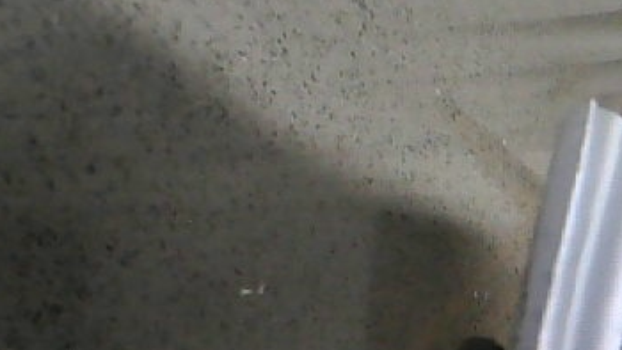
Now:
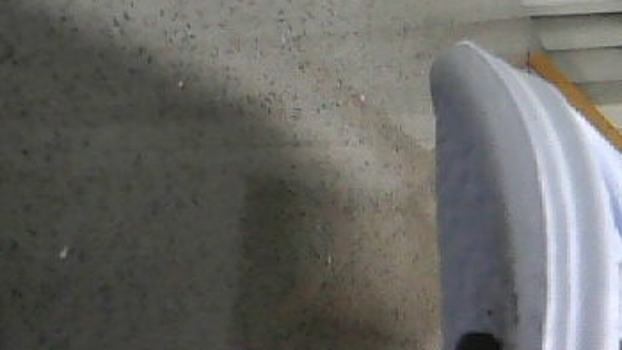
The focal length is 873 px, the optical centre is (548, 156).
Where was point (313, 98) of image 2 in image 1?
[462, 144]
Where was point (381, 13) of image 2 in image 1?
[520, 61]
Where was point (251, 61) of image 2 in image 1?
[411, 112]
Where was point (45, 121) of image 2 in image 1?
[250, 174]
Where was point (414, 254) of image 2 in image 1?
hidden
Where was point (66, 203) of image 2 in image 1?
[265, 245]
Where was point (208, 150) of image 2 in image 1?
[376, 195]
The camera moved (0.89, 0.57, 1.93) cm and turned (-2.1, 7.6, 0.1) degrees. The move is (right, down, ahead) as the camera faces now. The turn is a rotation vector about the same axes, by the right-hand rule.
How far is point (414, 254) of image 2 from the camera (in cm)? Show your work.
In image 1: hidden, so can't triangulate
Estimated depth ≈ 56.9 cm
